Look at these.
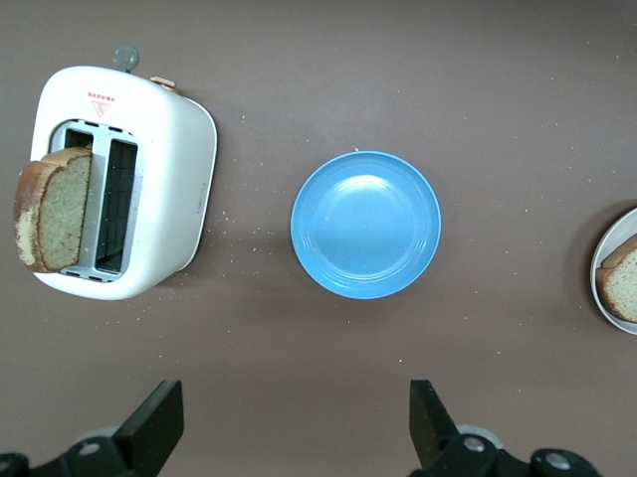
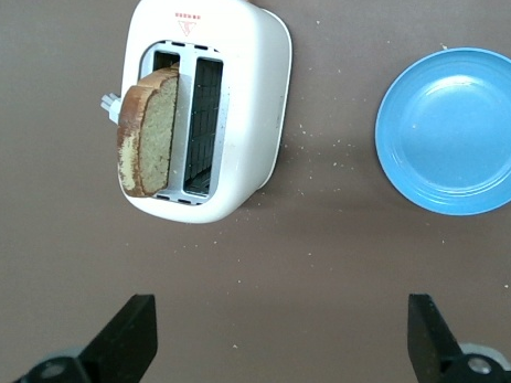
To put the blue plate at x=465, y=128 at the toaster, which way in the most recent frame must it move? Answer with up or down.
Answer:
Up
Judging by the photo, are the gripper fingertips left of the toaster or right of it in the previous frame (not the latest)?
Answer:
Right
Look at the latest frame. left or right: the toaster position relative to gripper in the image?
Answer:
Left
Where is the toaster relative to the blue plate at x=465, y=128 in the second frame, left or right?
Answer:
Left
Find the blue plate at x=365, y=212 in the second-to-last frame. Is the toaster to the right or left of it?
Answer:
Left
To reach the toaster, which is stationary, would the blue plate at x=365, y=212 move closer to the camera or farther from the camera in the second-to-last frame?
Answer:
Closer
